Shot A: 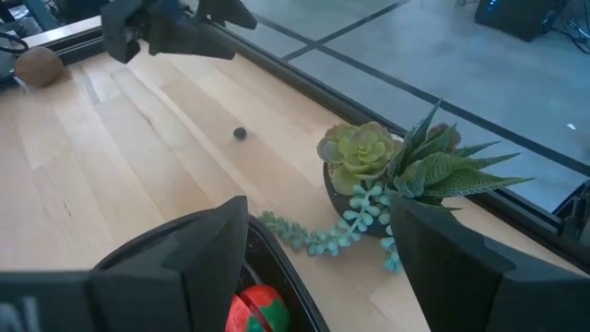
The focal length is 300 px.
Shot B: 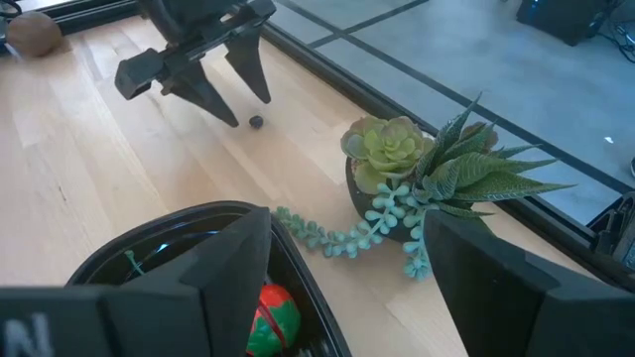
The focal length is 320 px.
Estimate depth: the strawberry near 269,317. 7.8 inches
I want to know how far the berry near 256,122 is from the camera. 14.4 inches
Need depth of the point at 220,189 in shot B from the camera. 12.3 inches
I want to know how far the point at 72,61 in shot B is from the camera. 18.2 inches
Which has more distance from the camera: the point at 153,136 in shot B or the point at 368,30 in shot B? the point at 368,30 in shot B
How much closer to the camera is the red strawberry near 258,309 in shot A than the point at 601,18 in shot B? 68.8 inches
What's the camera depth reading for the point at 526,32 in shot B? 85.1 inches
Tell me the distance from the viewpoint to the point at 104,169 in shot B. 13.0 inches
